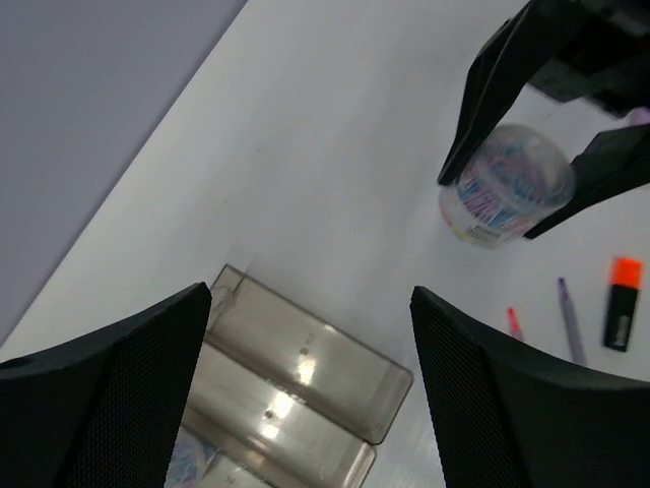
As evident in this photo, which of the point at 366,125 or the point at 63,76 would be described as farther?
the point at 366,125

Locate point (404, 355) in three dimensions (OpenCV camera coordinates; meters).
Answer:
(0.092, 0.123, 0.451)

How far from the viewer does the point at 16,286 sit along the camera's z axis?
45.8cm

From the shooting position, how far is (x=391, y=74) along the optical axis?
54.5cm

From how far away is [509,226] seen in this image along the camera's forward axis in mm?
225

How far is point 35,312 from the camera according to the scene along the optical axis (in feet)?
1.587

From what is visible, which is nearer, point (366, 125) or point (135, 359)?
point (135, 359)

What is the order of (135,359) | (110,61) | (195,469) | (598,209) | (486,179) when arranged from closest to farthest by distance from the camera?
(135,359) < (486,179) < (195,469) < (110,61) < (598,209)

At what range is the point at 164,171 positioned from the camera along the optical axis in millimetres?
524

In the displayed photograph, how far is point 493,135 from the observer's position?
0.752 feet

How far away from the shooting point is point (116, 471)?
0.087m

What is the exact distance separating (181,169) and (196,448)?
0.336 metres

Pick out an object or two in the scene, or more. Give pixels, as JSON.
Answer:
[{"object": "clear three-bay tray", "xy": [305, 376]}]

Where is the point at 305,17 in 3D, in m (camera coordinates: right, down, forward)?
(-0.027, -0.334, 0.576)

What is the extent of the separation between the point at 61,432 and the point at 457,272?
0.452 metres

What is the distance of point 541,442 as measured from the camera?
6.0 cm

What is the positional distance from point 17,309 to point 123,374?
19.93 inches

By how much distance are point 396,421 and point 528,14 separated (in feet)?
1.303
